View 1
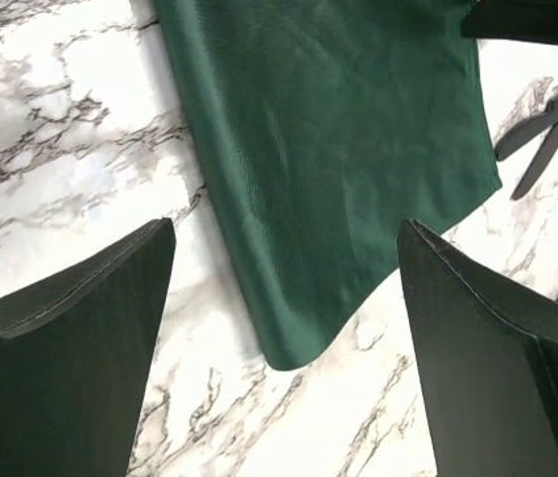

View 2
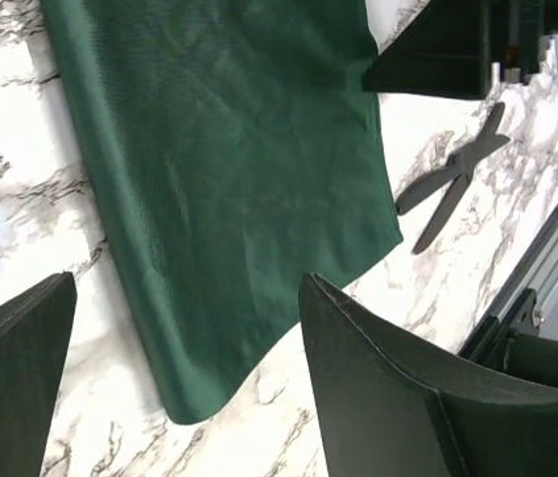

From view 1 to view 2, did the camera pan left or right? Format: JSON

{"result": "right"}

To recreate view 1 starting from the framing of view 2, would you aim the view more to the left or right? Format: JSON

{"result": "left"}

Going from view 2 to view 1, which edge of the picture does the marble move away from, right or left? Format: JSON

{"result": "left"}

